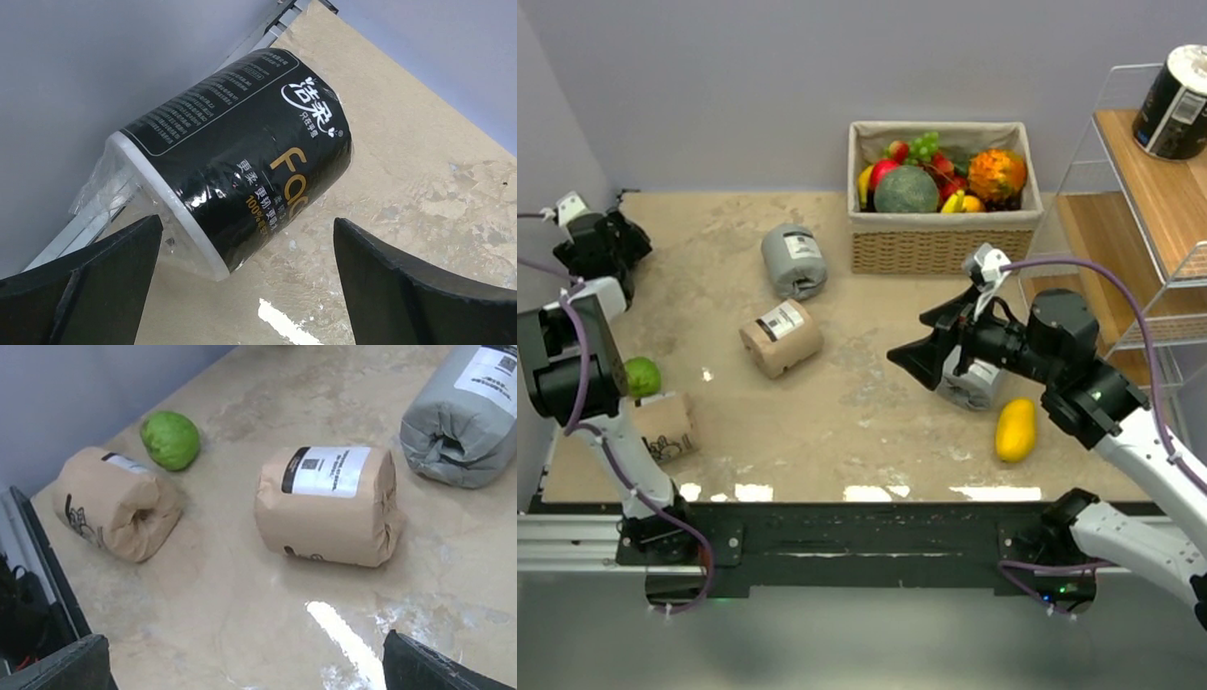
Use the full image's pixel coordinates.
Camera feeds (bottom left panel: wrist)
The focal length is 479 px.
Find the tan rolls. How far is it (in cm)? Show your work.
Position in the image: (329, 506)
Endpoints: (328, 446), (328, 562)
Apparent span = 562 − 446 = 116 px
Real span ≈ 10.6 cm
Distance from the camera = focal length × real span / apparent span = 479 × 10.6 / 116 = 43.8 cm
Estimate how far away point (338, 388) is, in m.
0.622
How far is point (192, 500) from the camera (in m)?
0.608
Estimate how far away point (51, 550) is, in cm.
65.0
